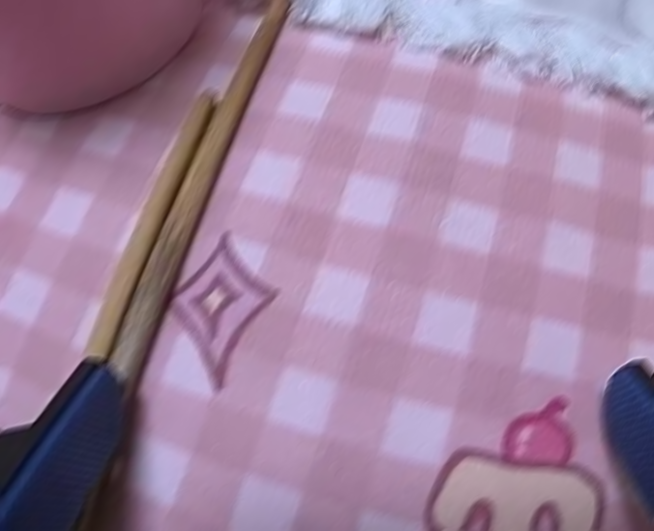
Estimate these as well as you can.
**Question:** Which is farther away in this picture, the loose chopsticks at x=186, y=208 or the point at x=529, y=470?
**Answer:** The loose chopsticks at x=186, y=208.

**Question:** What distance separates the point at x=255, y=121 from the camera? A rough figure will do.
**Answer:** It's 150 mm away.

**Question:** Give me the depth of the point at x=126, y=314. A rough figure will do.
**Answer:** Somewhere near 130 mm.

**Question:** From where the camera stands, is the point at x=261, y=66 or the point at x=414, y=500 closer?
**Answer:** It looks like the point at x=414, y=500 is nearer.

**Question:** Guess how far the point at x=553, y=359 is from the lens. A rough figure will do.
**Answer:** About 121 mm from the camera.

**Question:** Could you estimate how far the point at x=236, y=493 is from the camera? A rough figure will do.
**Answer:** 114 mm, roughly.

